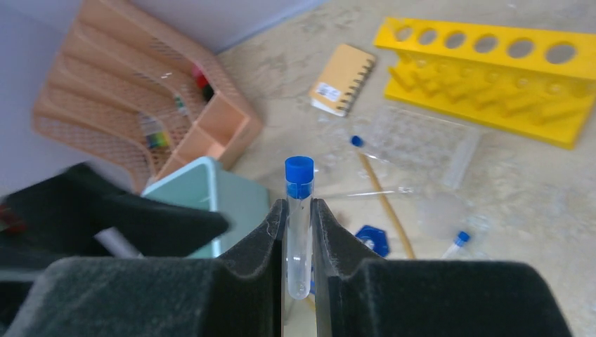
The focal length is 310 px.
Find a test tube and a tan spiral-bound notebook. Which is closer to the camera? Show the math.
Test tube: at (299, 232), depth: about 14.4 cm
Tan spiral-bound notebook: at (342, 78), depth: about 50.3 cm
Compare the depths: 14.4 < 50.3
Closer: test tube
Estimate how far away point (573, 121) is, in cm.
31.5
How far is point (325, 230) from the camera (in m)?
0.099
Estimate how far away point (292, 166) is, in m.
0.134
